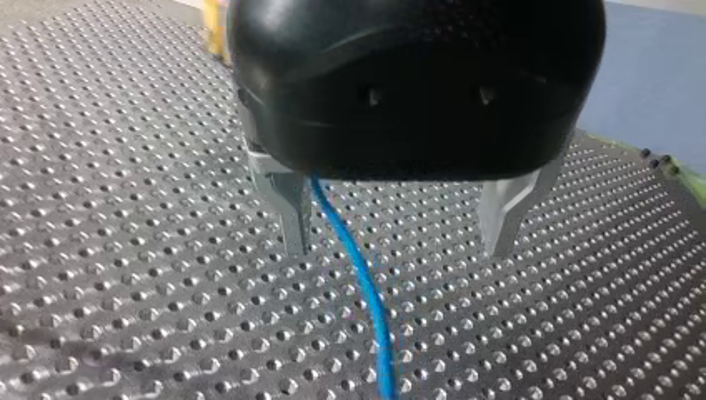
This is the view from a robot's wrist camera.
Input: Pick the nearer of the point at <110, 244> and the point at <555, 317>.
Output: The point at <110, 244>.
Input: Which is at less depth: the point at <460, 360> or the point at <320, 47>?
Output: The point at <320, 47>.
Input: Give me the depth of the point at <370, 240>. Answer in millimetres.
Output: 371 millimetres.
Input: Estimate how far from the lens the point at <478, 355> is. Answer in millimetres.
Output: 309 millimetres.
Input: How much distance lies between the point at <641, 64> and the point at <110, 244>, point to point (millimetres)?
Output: 980 millimetres.
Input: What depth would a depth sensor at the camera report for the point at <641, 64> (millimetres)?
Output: 946 millimetres.
